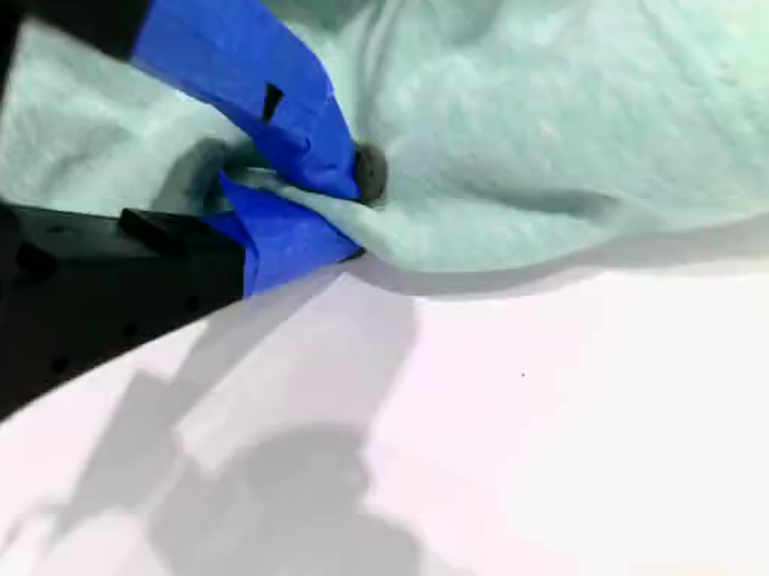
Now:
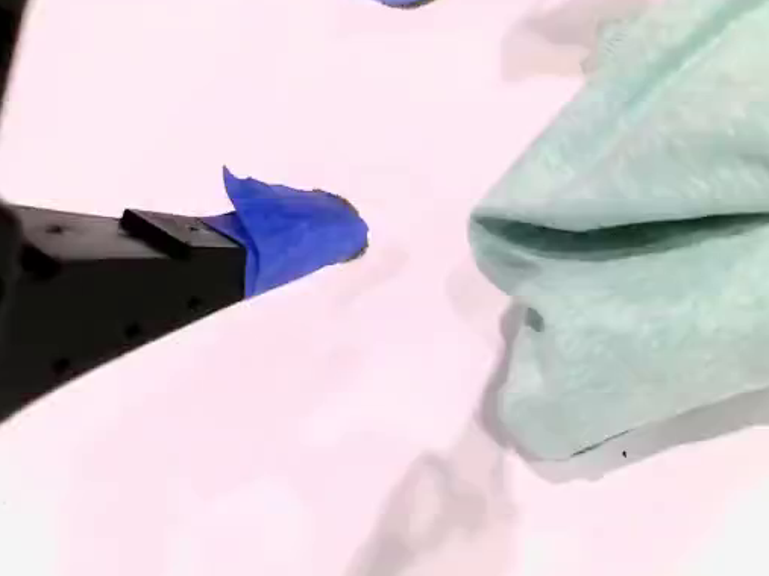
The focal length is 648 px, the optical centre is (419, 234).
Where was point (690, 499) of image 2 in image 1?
[9, 469]
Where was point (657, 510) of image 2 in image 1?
out of view
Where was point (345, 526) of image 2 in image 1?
out of view
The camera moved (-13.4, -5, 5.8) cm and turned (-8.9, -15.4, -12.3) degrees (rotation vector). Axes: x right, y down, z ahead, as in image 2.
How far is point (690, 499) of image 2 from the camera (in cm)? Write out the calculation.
Match in image 1: (9, 469)
Lens distortion: too large to triangulate
Depth by eye ≈ 16.0 cm
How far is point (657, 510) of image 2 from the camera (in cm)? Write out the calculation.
Match in image 1: out of view, so can't triangulate
Depth by eye ≈ 16.3 cm
